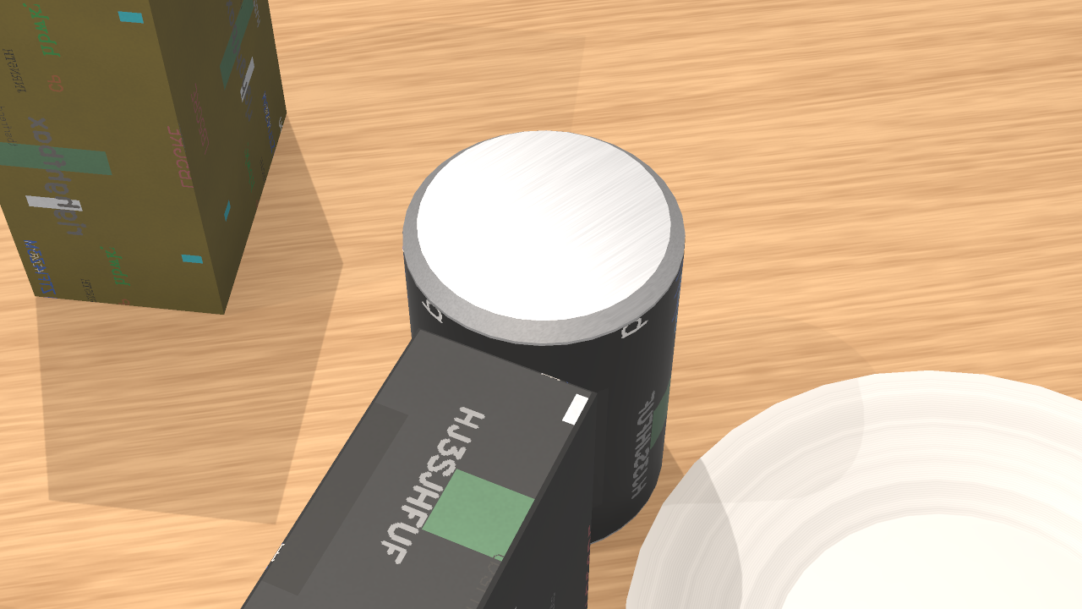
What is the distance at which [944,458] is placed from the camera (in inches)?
19.68

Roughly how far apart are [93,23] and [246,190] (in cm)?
11.8

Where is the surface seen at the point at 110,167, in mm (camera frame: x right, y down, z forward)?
(-130, -41, 496)

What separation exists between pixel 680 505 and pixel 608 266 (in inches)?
3.73

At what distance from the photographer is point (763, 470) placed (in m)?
0.491

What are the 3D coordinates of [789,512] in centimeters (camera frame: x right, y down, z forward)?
(7.4, 6.2, 48.8)

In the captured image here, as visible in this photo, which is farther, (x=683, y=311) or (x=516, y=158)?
(x=683, y=311)

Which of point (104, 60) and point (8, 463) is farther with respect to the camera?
point (8, 463)

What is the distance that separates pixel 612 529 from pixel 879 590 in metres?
0.080

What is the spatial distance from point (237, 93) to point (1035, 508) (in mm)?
283

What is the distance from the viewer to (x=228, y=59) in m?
0.523

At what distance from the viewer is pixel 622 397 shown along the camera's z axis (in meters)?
0.436

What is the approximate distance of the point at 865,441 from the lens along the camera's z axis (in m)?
0.500

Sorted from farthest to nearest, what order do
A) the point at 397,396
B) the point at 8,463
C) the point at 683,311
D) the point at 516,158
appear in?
the point at 683,311, the point at 8,463, the point at 516,158, the point at 397,396

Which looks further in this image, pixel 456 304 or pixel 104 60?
pixel 104 60

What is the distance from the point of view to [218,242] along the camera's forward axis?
20.93 inches

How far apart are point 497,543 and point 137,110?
246 mm

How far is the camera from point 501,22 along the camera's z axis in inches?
25.16

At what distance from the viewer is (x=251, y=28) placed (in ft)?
1.793

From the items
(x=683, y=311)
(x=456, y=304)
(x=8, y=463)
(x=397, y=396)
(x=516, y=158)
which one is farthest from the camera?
(x=683, y=311)

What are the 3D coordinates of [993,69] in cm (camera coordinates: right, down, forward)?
(17.1, -8.9, 62.3)

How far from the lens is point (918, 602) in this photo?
0.476 meters

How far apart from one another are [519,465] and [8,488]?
27.3 cm
